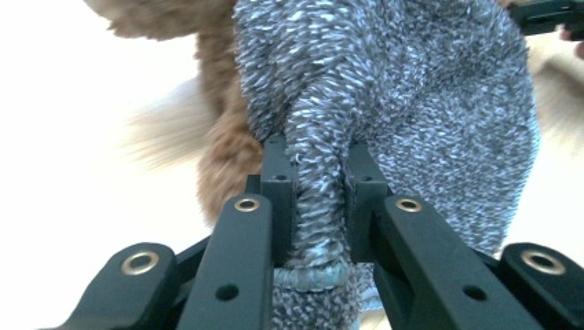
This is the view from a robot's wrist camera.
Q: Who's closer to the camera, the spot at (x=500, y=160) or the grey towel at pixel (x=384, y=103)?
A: The grey towel at pixel (x=384, y=103)
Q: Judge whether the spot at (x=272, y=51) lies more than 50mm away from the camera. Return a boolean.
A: True
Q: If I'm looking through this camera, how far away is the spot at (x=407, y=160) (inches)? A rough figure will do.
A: Roughly 5in
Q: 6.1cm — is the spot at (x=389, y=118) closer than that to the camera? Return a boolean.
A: False
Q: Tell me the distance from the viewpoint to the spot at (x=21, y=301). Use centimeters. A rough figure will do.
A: Roughly 13cm
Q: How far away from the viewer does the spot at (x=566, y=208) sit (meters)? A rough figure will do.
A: Roughly 0.21m
